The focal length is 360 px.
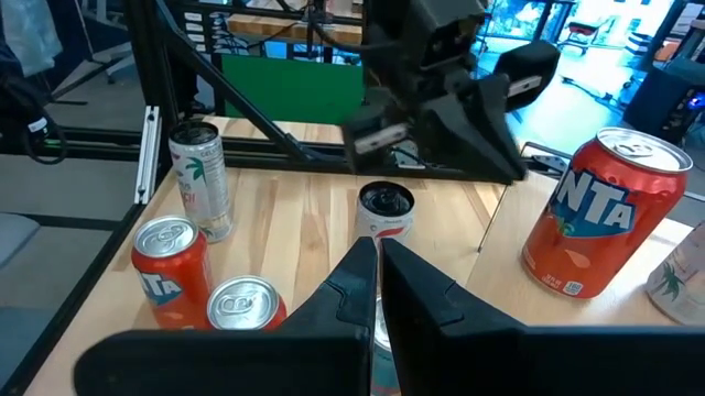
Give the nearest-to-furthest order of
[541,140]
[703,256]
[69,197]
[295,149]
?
[703,256] < [295,149] < [69,197] < [541,140]

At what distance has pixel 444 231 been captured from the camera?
55.2 cm

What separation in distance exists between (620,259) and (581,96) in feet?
13.698

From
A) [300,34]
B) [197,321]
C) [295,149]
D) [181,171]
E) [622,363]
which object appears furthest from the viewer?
[300,34]

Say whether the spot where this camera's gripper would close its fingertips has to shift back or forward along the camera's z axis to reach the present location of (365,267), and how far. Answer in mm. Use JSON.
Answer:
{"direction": "back", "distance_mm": 27}

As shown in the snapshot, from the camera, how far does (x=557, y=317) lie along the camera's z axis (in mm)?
265

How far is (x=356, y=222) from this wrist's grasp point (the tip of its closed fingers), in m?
0.247

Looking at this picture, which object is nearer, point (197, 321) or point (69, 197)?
point (197, 321)

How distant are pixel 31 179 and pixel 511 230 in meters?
2.387

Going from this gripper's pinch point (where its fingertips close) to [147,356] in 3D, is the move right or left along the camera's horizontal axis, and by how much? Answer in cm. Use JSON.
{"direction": "left", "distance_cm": 3.0}

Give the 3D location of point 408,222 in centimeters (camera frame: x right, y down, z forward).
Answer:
(5.4, 2.6, 34.0)

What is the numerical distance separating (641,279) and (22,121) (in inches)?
33.72

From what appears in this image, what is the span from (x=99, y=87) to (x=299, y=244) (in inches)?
122.02

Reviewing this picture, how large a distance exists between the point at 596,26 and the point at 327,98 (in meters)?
4.080

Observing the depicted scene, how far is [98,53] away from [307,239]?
3585mm

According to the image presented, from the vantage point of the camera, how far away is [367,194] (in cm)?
35.1

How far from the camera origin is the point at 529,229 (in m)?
0.344

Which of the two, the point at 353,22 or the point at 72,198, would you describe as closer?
the point at 353,22

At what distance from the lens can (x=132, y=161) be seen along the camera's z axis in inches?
24.58

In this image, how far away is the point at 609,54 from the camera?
4091 millimetres

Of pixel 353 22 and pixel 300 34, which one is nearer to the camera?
pixel 353 22

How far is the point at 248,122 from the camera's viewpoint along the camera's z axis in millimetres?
764

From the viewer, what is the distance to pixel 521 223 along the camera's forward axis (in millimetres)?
351

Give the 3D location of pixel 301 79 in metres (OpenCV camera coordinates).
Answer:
(-0.196, -0.458, 1.423)

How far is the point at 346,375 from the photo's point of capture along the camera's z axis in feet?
0.114

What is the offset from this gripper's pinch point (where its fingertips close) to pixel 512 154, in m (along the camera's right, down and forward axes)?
(0.100, -0.046, 0.134)

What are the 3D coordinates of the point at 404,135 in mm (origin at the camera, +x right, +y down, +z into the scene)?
(42, -46, 281)
